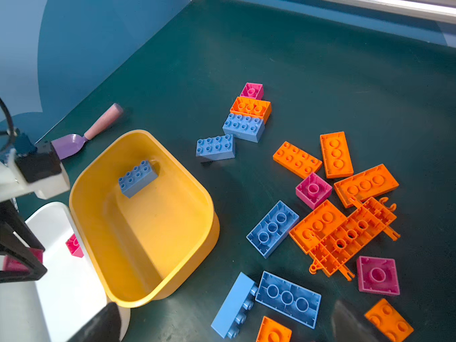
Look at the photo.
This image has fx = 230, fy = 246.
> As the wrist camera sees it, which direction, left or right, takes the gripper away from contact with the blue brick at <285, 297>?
left
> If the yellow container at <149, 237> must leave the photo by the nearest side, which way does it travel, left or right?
left
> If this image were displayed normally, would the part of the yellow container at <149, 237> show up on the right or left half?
left
